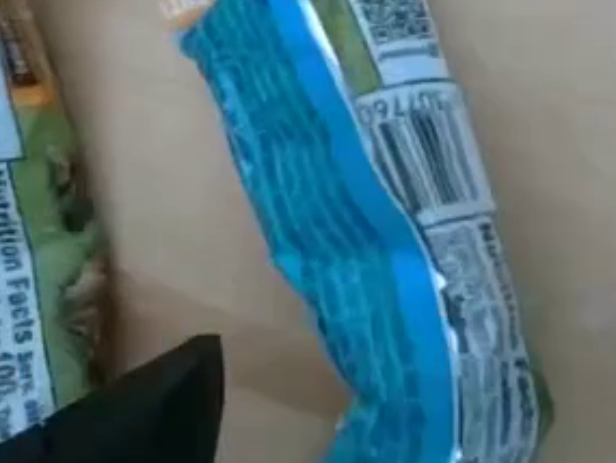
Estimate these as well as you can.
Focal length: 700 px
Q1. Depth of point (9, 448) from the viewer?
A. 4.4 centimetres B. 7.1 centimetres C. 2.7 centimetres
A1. B

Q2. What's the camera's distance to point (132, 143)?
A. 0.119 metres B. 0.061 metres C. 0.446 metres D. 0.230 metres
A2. A

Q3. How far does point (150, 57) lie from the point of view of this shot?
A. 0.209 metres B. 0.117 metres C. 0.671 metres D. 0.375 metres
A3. B

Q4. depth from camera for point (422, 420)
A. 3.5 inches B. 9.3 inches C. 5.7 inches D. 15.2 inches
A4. A

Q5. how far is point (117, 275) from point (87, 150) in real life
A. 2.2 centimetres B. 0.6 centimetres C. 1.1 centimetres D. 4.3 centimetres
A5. A

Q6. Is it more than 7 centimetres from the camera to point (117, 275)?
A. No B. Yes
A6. B

